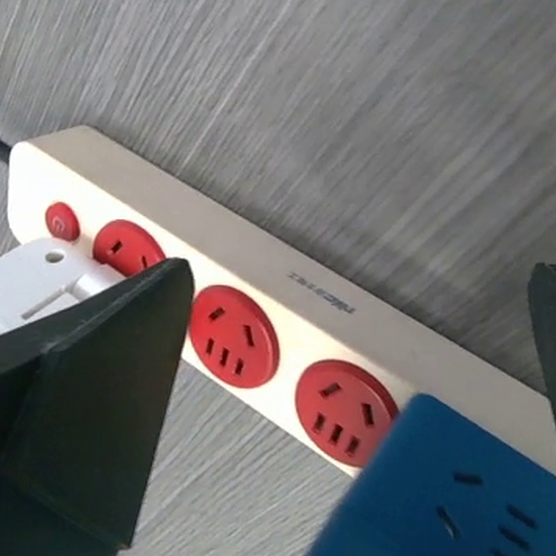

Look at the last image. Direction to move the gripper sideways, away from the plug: left.
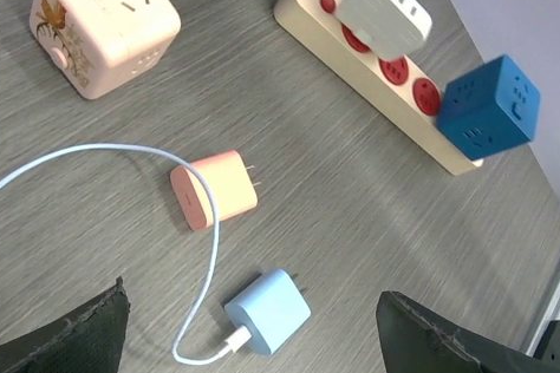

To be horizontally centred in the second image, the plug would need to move right.
